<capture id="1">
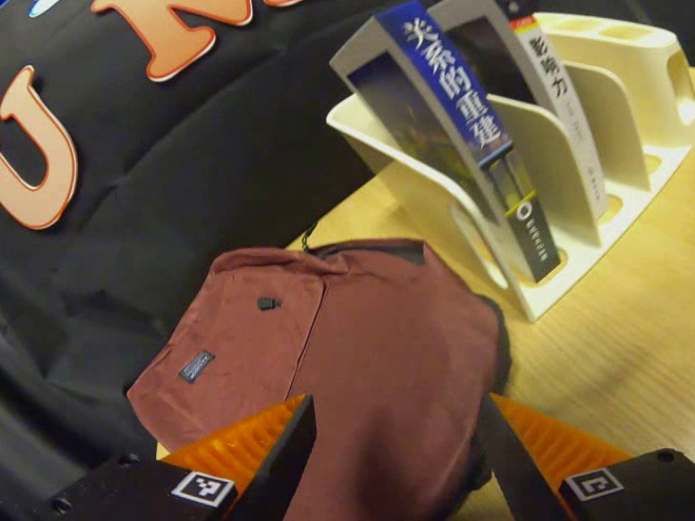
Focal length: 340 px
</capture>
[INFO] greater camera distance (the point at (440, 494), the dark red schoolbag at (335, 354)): dark red schoolbag at (335, 354)
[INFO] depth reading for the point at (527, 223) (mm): 219
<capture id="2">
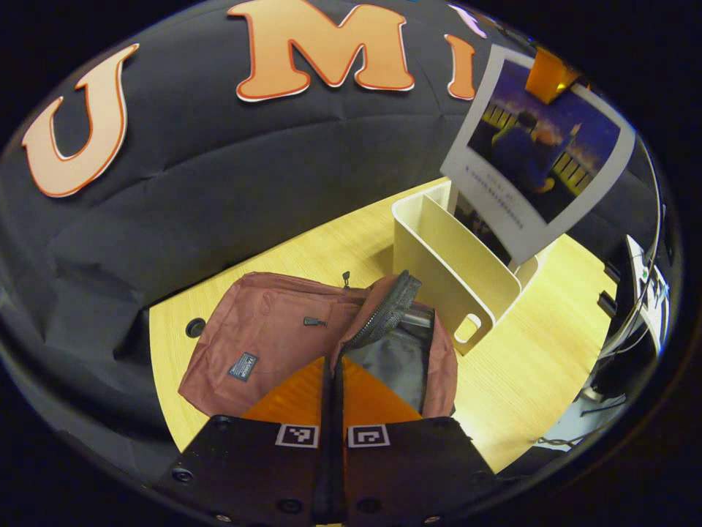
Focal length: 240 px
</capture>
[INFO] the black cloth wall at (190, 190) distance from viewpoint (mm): 302
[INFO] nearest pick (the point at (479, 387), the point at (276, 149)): point at (479, 387)
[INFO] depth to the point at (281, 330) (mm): 325
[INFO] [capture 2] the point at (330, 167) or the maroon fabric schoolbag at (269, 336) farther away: point at (330, 167)
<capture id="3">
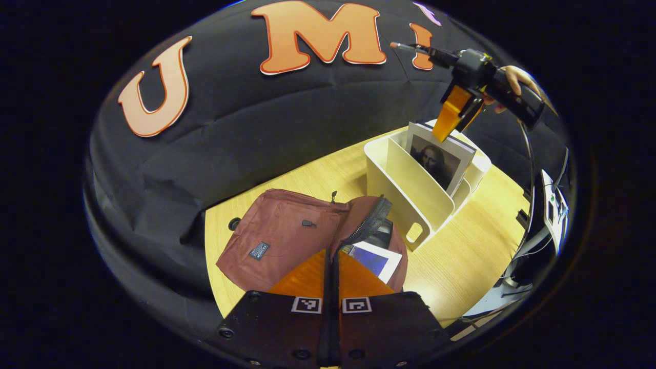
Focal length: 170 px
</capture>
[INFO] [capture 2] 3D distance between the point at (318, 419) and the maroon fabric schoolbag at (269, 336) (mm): 271
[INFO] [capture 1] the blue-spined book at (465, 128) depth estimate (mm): 185
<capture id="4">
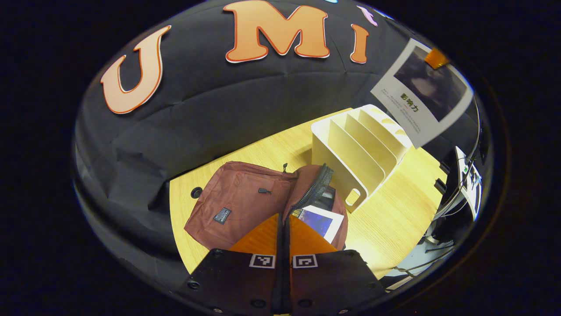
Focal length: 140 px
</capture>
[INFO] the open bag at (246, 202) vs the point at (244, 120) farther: point at (244, 120)
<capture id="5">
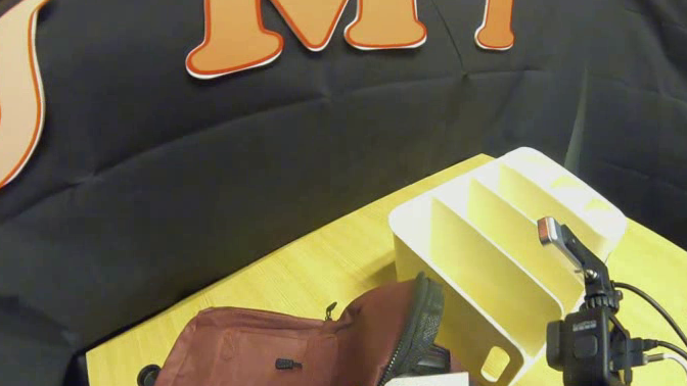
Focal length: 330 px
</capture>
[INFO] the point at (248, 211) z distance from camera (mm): 501
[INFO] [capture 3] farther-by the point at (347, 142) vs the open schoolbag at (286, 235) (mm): 220
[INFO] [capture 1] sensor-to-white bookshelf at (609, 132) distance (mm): 214
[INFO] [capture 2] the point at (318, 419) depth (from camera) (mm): 74
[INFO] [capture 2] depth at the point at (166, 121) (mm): 192
